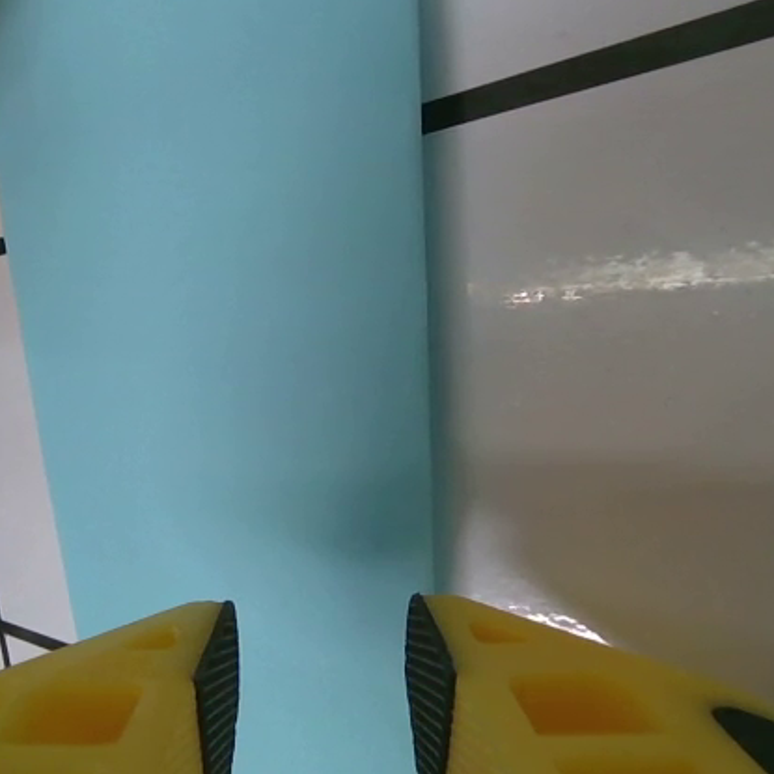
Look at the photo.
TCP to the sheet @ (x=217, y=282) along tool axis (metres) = 0.044
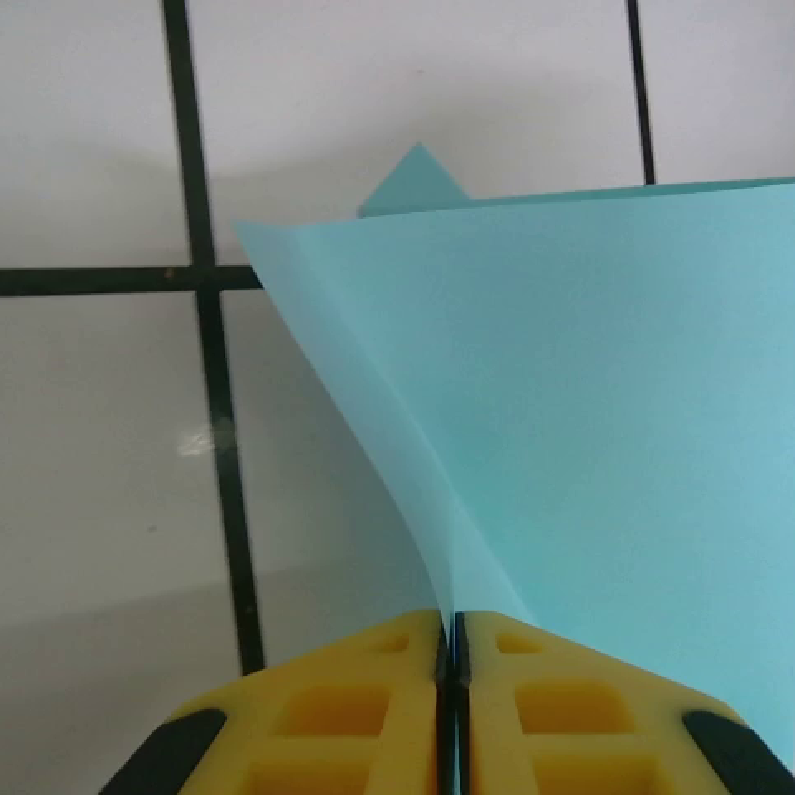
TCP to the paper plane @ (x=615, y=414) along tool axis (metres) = 0.059
